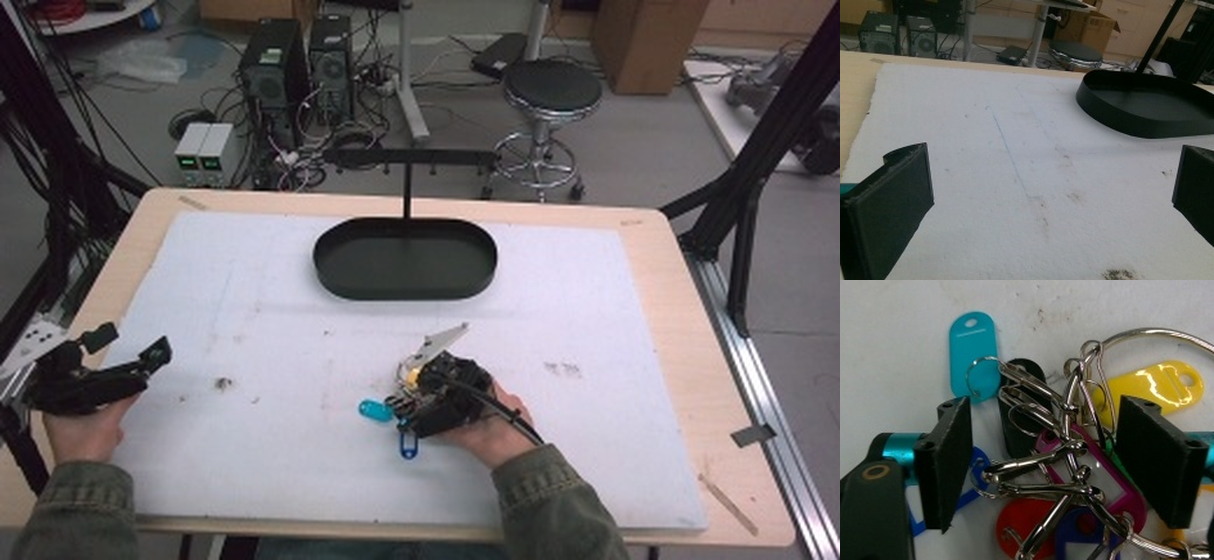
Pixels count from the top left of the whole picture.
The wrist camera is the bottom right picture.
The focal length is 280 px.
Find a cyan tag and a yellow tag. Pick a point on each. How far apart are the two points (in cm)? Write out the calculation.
Cyan tag: at (969, 353), depth ≈ 12.4 cm
Yellow tag: at (1160, 383), depth ≈ 11.7 cm
Gap across the image ≈ 8.3 cm
Depth gap = 12.4 - 11.7 = 0.7 cm
Straight-line distance = √(gap across the image² + depth gap²) = √(8.3² + 0.7²) = 8.3 cm
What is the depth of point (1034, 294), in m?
0.138
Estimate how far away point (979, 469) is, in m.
0.110
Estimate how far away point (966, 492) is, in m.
0.109
